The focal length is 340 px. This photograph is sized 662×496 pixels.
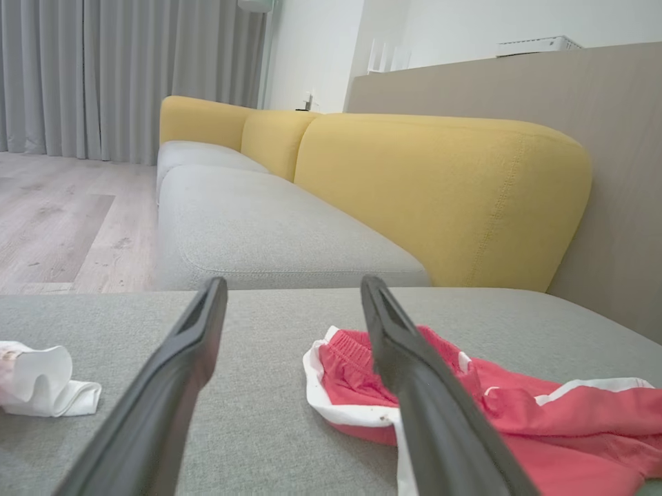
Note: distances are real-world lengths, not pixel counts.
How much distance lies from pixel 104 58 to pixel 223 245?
3.194 meters

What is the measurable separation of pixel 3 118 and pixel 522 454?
3.878 metres

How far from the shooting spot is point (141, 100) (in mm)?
2948

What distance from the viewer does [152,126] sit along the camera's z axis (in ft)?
10.039

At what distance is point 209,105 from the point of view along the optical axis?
2508 millimetres

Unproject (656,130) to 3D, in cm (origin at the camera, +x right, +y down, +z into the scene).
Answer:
(67.7, -24.5, 74.9)

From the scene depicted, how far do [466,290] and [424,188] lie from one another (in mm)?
362

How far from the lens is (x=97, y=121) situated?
9.305ft

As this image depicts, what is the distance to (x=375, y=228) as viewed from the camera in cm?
104.1

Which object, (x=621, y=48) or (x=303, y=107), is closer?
(x=621, y=48)

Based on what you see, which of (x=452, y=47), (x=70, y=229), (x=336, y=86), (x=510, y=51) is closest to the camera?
(x=510, y=51)

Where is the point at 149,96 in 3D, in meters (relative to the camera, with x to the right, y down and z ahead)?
(-1.663, -1.410, 2.970)

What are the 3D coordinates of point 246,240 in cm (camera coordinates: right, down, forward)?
(-16.3, -1.5, 63.9)

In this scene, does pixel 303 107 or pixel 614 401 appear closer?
pixel 614 401

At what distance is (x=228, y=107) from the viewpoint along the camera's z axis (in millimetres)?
2572

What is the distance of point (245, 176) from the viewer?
4.223ft

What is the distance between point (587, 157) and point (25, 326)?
1025mm

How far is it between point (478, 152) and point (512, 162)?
77 millimetres

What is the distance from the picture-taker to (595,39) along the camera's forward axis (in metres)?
1.087

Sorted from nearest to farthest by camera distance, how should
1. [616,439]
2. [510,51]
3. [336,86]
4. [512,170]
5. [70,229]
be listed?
[616,439]
[512,170]
[510,51]
[70,229]
[336,86]

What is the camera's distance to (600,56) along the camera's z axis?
85.1cm

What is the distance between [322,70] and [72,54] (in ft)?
7.303

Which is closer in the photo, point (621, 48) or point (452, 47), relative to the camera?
point (621, 48)
